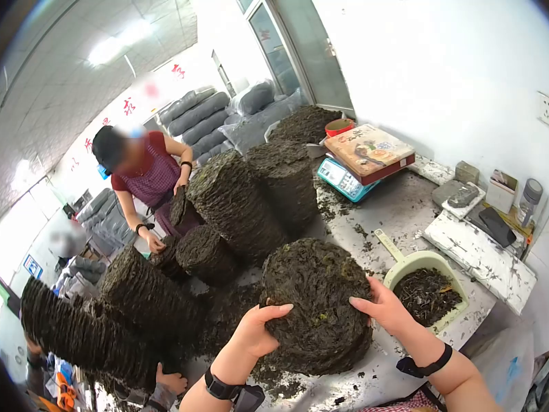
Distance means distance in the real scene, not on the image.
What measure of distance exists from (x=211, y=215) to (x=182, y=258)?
26.2 cm

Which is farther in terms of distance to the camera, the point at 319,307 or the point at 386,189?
the point at 386,189

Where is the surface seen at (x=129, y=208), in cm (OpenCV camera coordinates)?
(-81.1, 0.5, 98.3)

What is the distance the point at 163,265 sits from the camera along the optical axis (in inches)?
32.68

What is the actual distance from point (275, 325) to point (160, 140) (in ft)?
3.643

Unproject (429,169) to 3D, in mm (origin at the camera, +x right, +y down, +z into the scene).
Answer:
(702, -180, 772)

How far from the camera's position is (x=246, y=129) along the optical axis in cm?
174.1

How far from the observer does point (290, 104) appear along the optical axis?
68.10 inches

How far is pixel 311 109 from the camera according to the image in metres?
1.339

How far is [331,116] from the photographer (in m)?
1.310

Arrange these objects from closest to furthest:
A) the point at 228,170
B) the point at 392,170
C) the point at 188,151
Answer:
1. the point at 228,170
2. the point at 392,170
3. the point at 188,151

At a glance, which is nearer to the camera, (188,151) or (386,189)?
(386,189)

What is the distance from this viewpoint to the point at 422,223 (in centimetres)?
63.9

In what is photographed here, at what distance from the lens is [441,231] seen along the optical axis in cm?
54.1

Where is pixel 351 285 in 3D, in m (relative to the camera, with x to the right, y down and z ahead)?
(0.134, 0.139, 0.335)

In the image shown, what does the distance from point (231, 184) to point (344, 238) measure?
1.515ft

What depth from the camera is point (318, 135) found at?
4.065 feet

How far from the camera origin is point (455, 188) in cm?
62.3

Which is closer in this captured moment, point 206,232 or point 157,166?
point 206,232

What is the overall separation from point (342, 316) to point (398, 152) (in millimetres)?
698

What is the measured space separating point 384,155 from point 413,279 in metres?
0.498

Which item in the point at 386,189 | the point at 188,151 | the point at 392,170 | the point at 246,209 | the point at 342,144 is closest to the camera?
the point at 246,209

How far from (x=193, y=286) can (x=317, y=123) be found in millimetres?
1169
